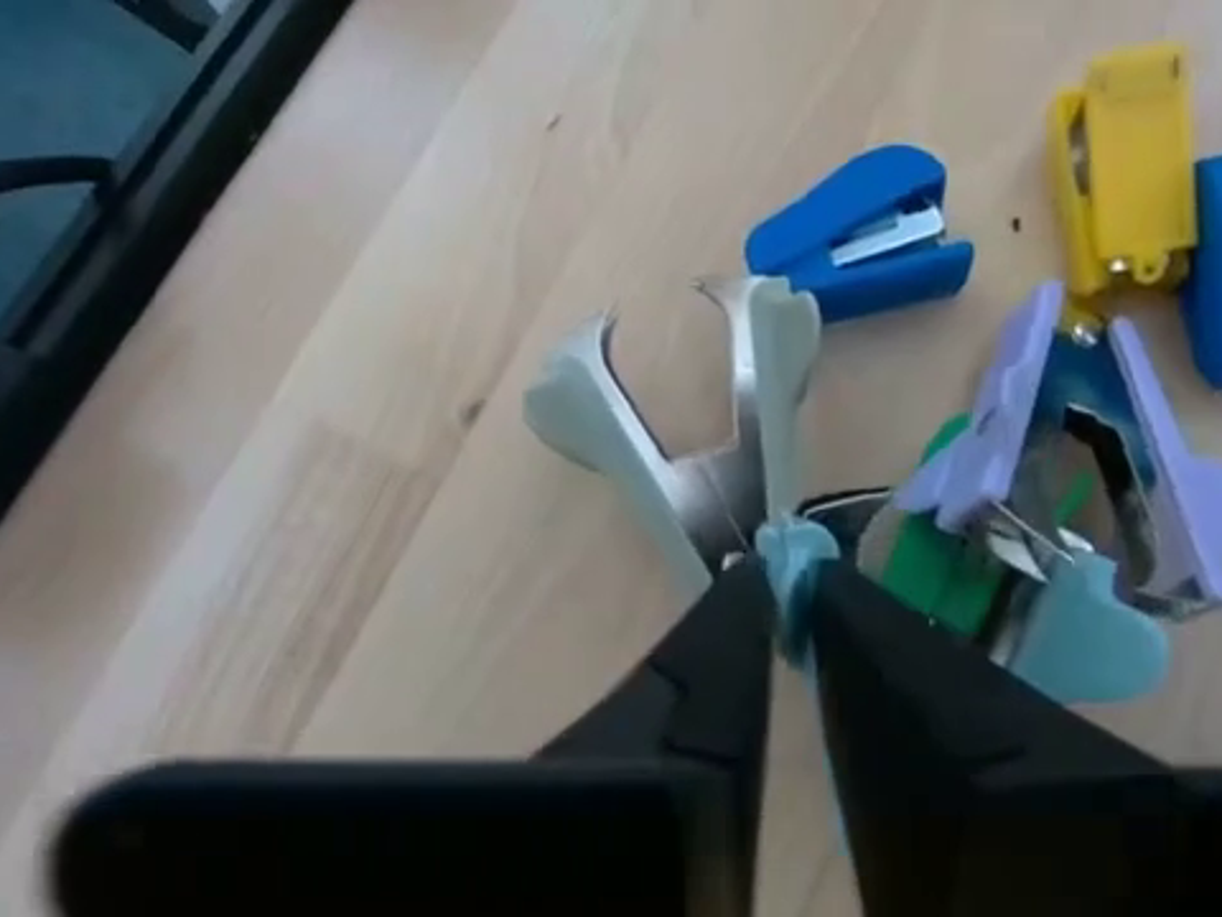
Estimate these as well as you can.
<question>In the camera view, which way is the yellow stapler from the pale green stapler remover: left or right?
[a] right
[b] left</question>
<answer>a</answer>
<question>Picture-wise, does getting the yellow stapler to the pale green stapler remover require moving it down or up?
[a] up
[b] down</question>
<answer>b</answer>
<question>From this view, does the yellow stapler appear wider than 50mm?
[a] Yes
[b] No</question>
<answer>b</answer>
